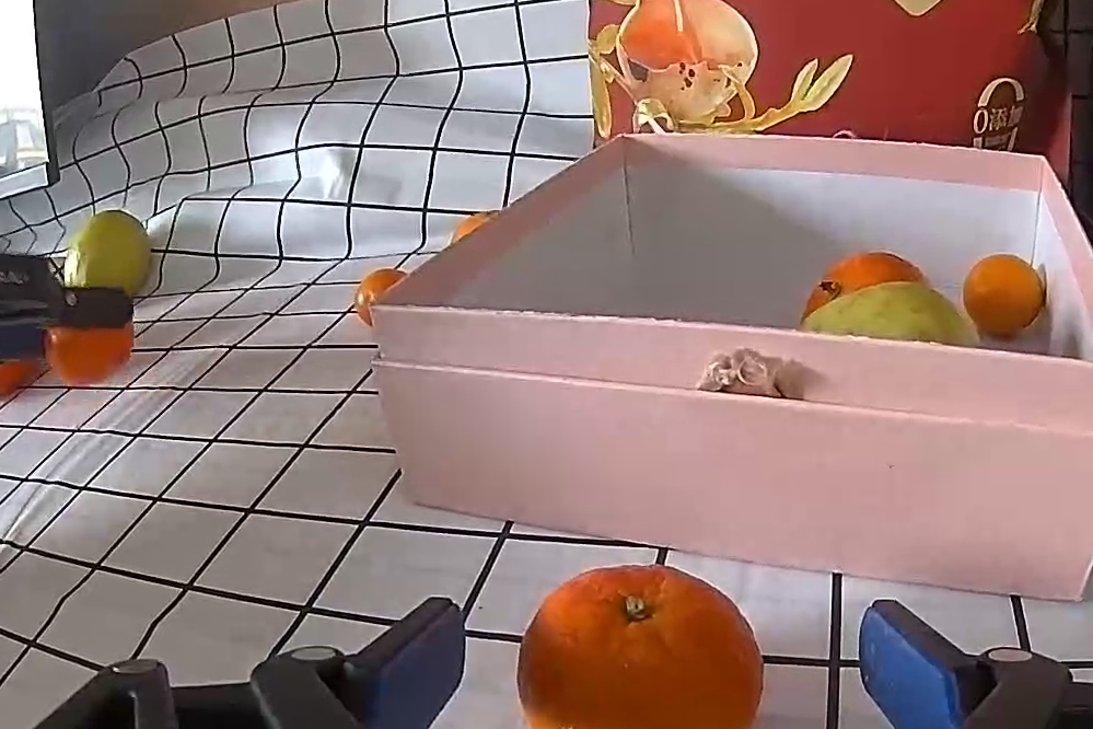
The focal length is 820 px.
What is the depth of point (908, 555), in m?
0.196
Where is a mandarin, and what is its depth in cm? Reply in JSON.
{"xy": [638, 673], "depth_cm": 12.4}
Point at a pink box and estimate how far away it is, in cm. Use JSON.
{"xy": [760, 471], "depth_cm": 19.7}
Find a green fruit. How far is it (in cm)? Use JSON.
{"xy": [892, 317], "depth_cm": 20.7}
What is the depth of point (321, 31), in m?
0.482
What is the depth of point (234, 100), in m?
0.471
